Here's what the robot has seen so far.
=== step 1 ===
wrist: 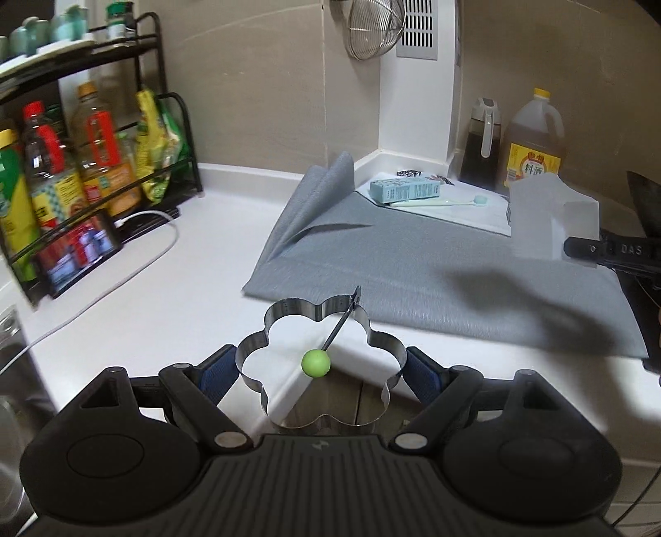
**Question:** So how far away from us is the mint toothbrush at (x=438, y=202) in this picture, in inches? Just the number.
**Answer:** 21.0

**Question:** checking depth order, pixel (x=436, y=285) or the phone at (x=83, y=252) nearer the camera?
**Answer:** pixel (x=436, y=285)

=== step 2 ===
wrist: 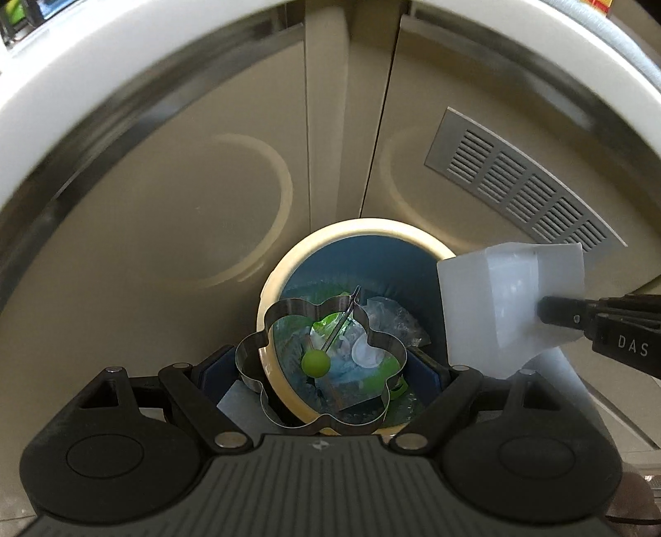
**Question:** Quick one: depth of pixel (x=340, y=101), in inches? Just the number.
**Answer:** 13.4

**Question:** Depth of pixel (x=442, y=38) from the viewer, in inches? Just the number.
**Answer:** 8.1

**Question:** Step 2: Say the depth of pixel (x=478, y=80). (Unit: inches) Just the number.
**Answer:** 8.5

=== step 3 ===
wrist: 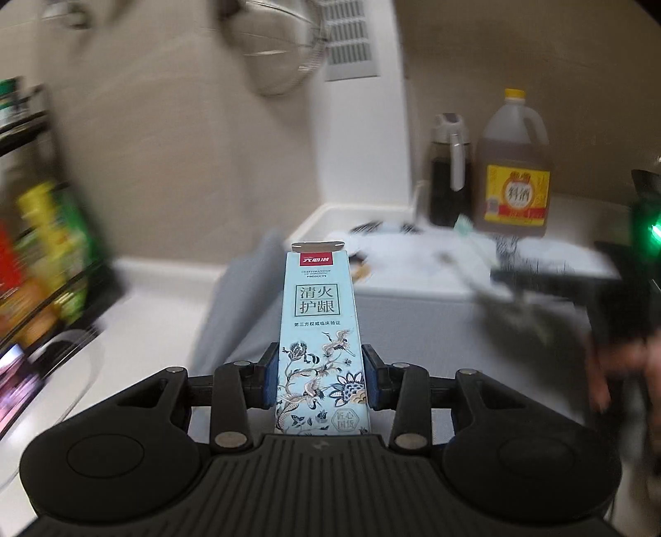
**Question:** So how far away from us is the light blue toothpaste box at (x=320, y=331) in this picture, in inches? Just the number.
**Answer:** 5.1

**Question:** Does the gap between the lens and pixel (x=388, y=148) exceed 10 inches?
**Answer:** yes

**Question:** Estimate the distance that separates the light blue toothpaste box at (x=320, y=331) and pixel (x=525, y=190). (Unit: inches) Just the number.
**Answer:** 19.4

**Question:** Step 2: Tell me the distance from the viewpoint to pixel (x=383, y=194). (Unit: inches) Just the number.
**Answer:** 17.4

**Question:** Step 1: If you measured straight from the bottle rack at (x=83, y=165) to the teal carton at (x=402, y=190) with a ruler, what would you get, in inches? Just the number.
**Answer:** 22.9

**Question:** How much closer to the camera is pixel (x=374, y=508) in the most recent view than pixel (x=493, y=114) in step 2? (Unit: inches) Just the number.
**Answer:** 7.5

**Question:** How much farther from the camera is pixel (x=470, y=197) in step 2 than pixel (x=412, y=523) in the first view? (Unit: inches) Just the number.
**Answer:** 11.6

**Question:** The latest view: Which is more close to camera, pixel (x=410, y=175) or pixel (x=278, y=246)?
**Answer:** pixel (x=278, y=246)

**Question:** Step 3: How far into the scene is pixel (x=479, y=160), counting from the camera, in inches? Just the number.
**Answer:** 18.6

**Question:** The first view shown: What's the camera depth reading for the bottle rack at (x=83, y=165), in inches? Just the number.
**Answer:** 15.4

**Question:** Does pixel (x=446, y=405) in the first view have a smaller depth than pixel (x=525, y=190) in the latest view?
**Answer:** yes

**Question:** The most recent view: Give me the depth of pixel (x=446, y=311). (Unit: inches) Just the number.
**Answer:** 13.8

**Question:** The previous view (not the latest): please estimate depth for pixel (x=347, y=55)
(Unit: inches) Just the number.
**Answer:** 11.1

